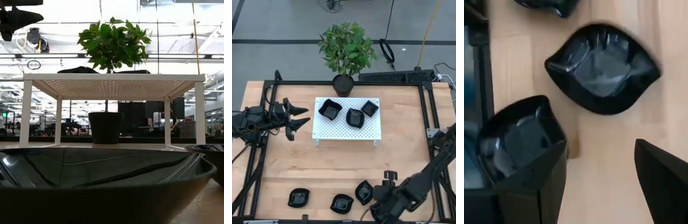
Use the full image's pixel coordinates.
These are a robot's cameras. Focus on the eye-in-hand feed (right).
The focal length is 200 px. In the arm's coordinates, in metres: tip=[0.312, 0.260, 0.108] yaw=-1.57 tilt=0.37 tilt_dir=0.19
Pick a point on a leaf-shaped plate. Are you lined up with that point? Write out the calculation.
Leaf-shaped plate: pixel (601, 68)
Spot straight below the gripper: (597, 131)
Gap right in the picture ~ 0.003 m
Gap up in the picture ~ 0.061 m
Picture right, in the arm's axes = (cos(yaw), sin(yaw)) = (cos(-1.57), sin(-1.57)) = (0.001, -1.000)
Picture up, in the arm's axes = (-sin(yaw), cos(yaw)) = (1.000, 0.001)
Move = gap right * picture right + gap up * picture up = 0.003 * (0.001, -1.000) + 0.061 * (1.000, 0.001) = (0.061, -0.003) m
New position = tip + move = (0.312, 0.260) + (0.061, -0.003) = (0.373, 0.257) m
Distance to move = sqrt(0.061**2 + (-0.003)**2) = 0.061 m
Lined up (within 0.02 m)? 0.061 >= 0.02, so no
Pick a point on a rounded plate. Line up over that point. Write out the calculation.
Rounded plate: pixel (520, 140)
Spot straight below the gripper: (597, 131)
Gap right in the picture ~ -0.076 m
Gap up in the picture ~ -0.007 m
Picture right, in the arm's axes = (cos(yaw), sin(yaw)) = (cos(-1.57), sin(-1.57)) = (0.001, -1.000)
Picture up, in the arm's axes = (-sin(yaw), cos(yaw)) = (1.000, 0.001)
Move = gap right * picture right + gap up * picture up = -0.076 * (0.001, -1.000) + (-0.007) * (1.000, 0.001) = (-0.007, 0.076) m
New position = tip + move = (0.312, 0.260) + (-0.007, 0.076) = (0.305, 0.336) m
Distance to move = sqrt((-0.007)**2 + 0.076**2) = 0.076 m
Lined up already (within 0.02 m)? 0.076 >= 0.02, so no
